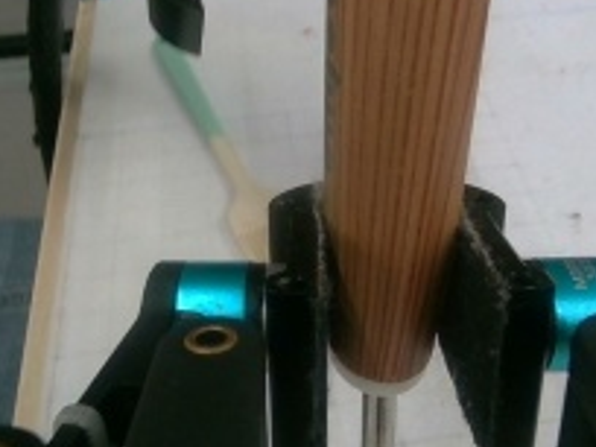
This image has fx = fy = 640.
<question>Of pixel column 51, row 223 and pixel column 293, row 366, which has the smaller depth? Answer in a sentence.</question>
<answer>Pixel column 293, row 366 sits closer.</answer>
<question>Which is farther from the spot the photo was taken from, pixel column 194, row 33 or pixel column 506, row 182? Tell me briefly.</question>
<answer>Farther: pixel column 506, row 182</answer>
<question>Depth to pixel column 331, row 226, please. In m, please. Round it. Answer in a sentence.</question>
<answer>It's about 0.09m away.</answer>
